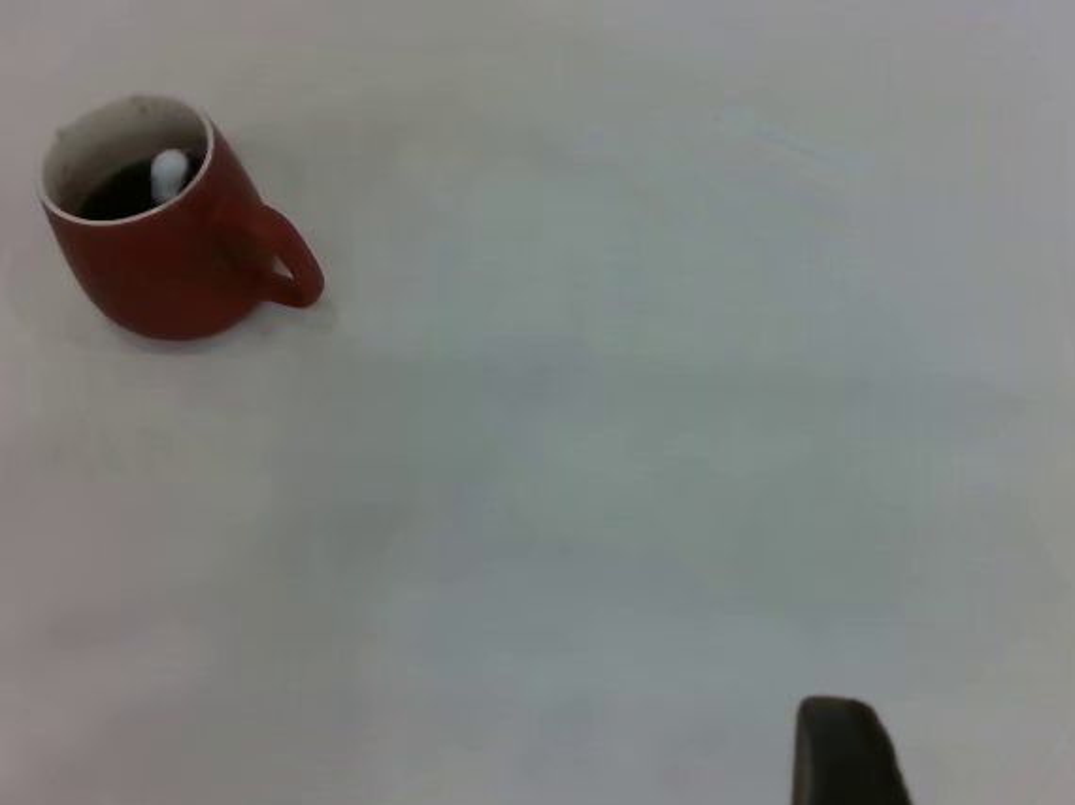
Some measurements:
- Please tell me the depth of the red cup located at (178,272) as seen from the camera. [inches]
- From the lens, the red cup located at (178,272) is about 21.0 in away.
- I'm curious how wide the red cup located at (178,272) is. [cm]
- Edge to edge, the red cup located at (178,272) spans 9.4 cm.
